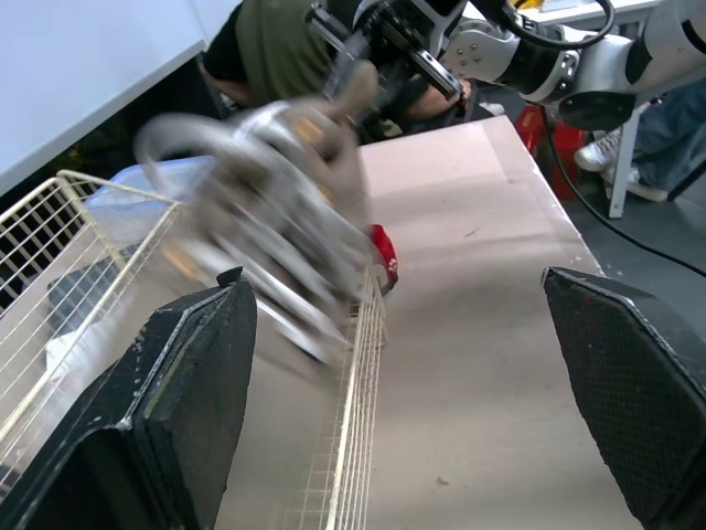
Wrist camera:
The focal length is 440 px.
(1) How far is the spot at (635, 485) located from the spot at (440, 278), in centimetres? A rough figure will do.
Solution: ~39 cm
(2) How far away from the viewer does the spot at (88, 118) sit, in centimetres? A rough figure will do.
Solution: The spot at (88, 118) sits about 97 cm away.
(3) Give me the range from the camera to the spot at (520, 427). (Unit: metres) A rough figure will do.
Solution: I'd estimate 0.32 m.
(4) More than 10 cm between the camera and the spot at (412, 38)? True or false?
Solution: true
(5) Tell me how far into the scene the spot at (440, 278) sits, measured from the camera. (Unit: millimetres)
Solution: The depth is 460 mm.
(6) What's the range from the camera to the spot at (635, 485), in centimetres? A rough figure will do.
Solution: 7 cm or so.
